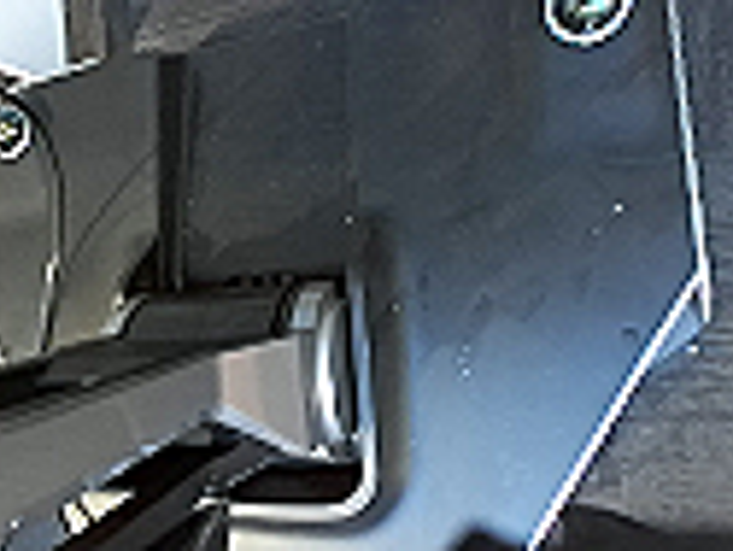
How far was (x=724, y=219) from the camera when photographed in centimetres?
63.2

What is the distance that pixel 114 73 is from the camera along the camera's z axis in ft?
1.611

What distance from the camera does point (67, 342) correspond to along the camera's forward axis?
1.569ft

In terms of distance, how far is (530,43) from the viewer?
0.400m

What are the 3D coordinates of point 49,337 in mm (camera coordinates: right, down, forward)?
(-317, 62, 484)

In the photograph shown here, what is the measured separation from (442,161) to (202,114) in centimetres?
25.7

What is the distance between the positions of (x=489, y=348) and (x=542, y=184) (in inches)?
4.98

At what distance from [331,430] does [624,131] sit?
0.958ft

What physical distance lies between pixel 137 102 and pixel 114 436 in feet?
1.308

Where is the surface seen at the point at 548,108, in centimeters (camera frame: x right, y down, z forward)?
(13.3, -12.3, 39.4)

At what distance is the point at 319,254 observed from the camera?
1.480 ft

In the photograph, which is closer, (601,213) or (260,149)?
(601,213)

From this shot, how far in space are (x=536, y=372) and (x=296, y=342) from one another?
7.19 inches

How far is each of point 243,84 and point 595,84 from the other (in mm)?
313

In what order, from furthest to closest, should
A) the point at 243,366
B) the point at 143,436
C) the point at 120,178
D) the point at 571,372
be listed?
the point at 120,178, the point at 571,372, the point at 243,366, the point at 143,436

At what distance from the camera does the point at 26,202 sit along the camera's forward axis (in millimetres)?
504

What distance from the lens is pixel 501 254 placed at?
15.49 inches

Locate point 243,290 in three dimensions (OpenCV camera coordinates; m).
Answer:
(-0.093, 0.011, 0.380)

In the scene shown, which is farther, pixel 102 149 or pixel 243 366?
pixel 102 149

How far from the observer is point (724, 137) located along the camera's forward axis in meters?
0.627

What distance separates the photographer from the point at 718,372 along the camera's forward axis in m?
0.641

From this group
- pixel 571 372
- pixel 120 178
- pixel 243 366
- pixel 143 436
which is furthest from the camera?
pixel 120 178
